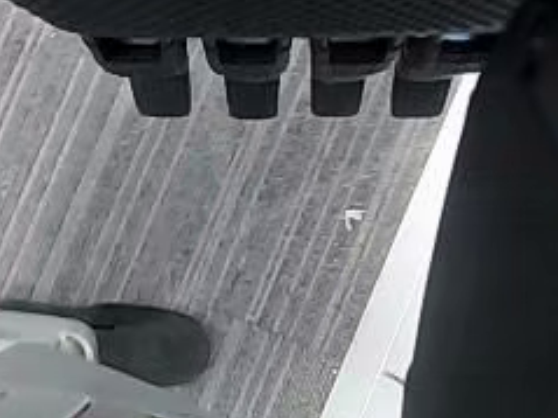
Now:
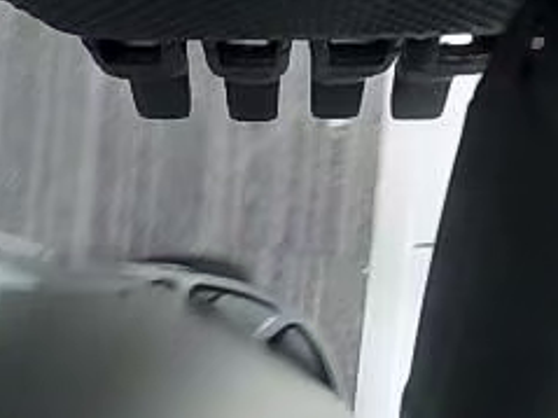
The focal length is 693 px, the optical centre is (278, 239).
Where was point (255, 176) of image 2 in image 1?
[255, 248]
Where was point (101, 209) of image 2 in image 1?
[91, 239]
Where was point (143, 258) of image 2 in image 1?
[114, 297]
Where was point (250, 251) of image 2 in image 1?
[229, 321]
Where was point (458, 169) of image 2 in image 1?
on the gripper
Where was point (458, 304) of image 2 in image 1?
on the gripper
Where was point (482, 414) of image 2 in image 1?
on the gripper
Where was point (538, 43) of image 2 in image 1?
on the gripper
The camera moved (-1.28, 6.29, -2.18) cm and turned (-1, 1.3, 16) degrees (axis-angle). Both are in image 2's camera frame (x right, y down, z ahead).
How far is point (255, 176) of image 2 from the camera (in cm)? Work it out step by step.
In image 1: (255, 248)
Lens distortion: small
Without the rotation = (255, 248) rotated by (1, -1.3, -16) degrees = (241, 244)
Parallax in y = 244 − 176 = 68 px
Pixels from centre = 244 − 239 = 5 px
Depth = (focal length × move down − pixels from centre × move ahead) ÷ parallax = (693 × 6.29 − 5 × (-2.18)) ÷ 68 = (4358.97 − (-10.9)) ÷ 68 = 4369.87 ÷ 68 = 64.3 cm
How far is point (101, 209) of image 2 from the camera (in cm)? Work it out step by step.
In image 1: (91, 239)
Lens distortion: small
Without the rotation = (91, 239) rotated by (1, -1.3, -16) degrees = (80, 281)
Parallax in y = 281 − 209 = 72 px
Pixels from centre = 281 − 239 = 42 px
Depth = (focal length × move down − pixels from centre × move ahead) ÷ parallax = (693 × 6.29 − 42 × (-2.18)) ÷ 72 = (4358.97 − (-91.56)) ÷ 72 = 4450.53 ÷ 72 = 61.8 cm
